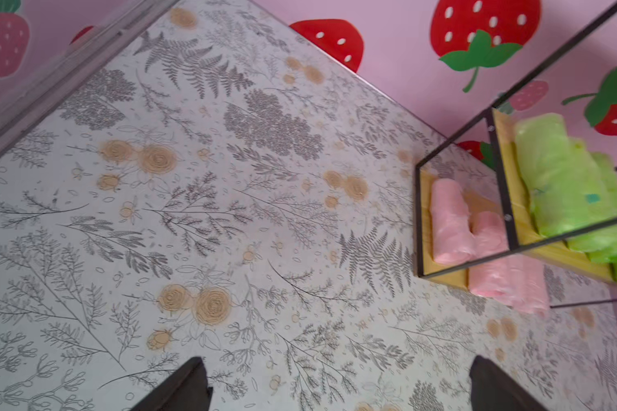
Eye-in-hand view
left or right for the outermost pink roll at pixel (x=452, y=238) right
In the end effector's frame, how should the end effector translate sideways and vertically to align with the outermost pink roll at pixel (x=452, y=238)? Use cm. 17.0 to the right / 13.8 down
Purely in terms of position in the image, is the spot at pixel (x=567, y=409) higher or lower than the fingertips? lower
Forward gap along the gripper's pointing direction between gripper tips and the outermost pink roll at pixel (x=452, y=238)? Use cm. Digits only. 30.1
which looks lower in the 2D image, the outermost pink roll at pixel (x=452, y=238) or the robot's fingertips the robot's fingertips
